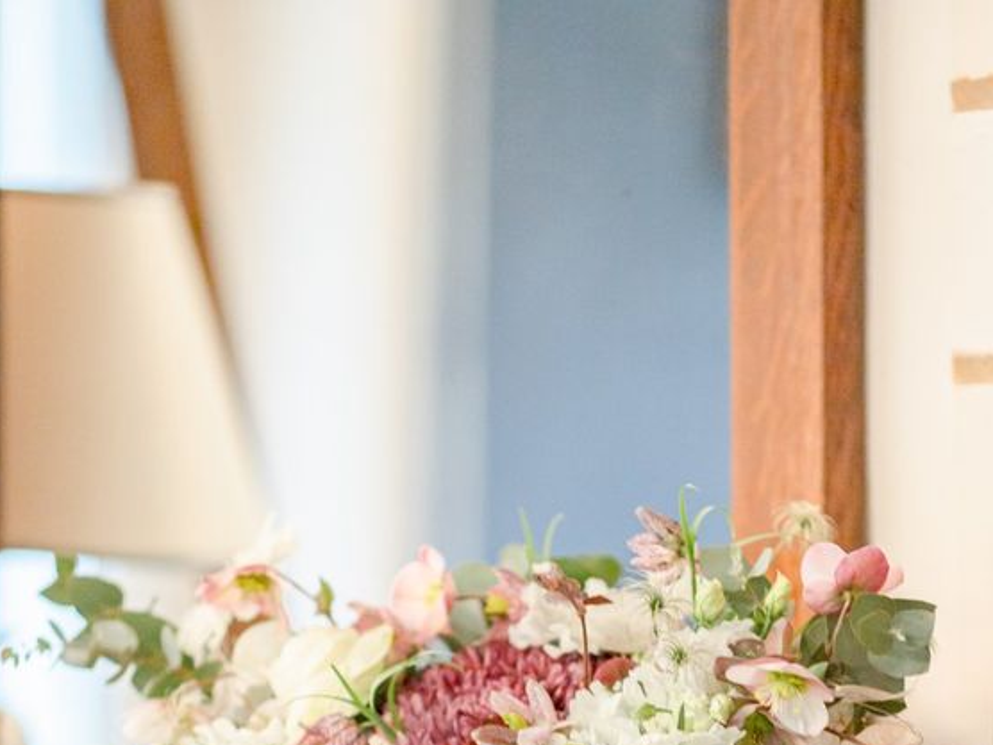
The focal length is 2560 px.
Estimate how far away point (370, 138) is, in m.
1.767
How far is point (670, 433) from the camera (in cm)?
164.6
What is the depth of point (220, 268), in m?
1.821
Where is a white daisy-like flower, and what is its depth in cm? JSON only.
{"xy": [699, 652], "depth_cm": 132.4}
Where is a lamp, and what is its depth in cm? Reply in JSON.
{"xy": [113, 383], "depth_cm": 185.9}
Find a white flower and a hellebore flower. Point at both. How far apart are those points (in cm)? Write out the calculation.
White flower: pixel (599, 619), depth: about 141.0 cm
Hellebore flower: pixel (843, 574), depth: about 133.5 cm
Gap in the image plane: about 12.9 cm
Depth gap = 141.0 - 133.5 = 7.5 cm
Straight-line distance = sqrt(gap in the image plane^2 + depth gap^2) = sqrt(12.9^2 + 7.5^2) = 14.9 cm
